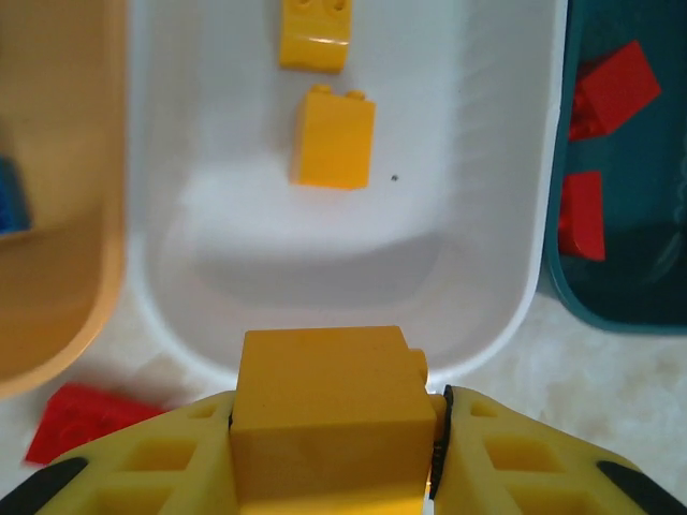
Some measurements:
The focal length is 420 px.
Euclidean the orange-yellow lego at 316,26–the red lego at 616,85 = 6 inches.
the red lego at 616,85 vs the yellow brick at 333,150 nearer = The yellow brick.
